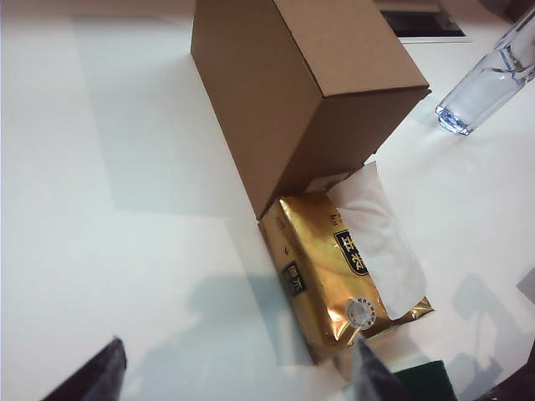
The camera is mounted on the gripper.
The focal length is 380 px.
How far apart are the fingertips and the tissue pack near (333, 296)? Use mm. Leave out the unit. 212
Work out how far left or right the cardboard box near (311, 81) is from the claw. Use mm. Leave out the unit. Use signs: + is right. +31
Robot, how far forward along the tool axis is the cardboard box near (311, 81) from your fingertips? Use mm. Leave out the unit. 182
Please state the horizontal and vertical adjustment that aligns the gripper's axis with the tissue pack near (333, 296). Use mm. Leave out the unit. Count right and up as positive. (+53, -129)
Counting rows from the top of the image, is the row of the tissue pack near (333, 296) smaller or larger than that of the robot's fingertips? smaller
